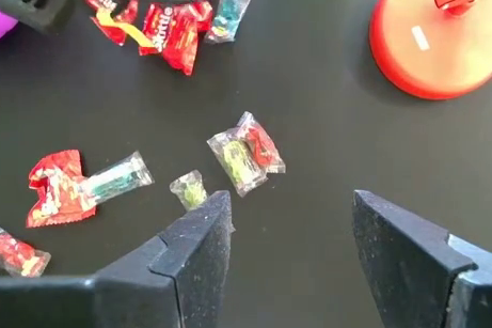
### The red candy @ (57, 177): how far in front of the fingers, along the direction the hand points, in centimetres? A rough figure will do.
23 cm.

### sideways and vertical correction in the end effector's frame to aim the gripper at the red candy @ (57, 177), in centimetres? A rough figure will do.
Left: 23 cm / down: 10 cm.

